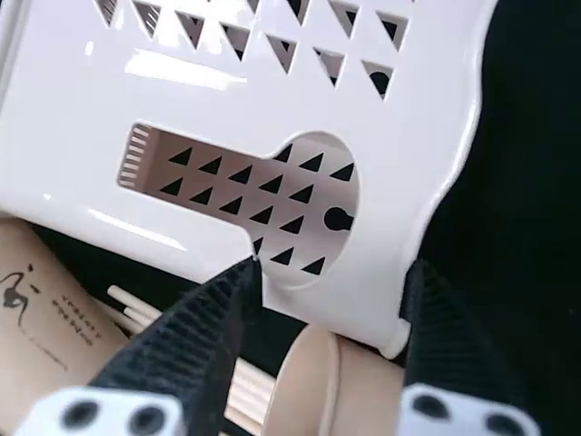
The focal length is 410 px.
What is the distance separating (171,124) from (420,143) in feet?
0.279

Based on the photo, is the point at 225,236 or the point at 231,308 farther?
the point at 225,236

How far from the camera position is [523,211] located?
0.189 meters

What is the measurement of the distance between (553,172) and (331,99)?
0.390 feet

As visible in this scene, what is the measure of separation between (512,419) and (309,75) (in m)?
0.109

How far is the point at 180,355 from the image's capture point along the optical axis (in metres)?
0.092

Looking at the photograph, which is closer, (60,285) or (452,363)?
(452,363)

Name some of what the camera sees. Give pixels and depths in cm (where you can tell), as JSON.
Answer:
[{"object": "basket", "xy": [271, 94], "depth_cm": 13.9}, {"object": "paper cup", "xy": [313, 382]}]

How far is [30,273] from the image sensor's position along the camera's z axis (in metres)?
0.169

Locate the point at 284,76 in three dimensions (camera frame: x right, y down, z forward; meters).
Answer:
(0.000, -0.045, 0.138)

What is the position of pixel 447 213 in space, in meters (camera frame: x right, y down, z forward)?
(0.075, 0.001, 0.193)

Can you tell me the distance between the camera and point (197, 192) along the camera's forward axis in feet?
0.677

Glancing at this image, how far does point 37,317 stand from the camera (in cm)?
16.0

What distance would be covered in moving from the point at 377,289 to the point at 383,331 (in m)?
0.015

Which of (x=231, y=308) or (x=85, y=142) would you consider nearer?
(x=231, y=308)

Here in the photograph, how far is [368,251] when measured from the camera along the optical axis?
0.137 metres

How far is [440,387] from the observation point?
0.263ft

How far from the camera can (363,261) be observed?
0.137 meters
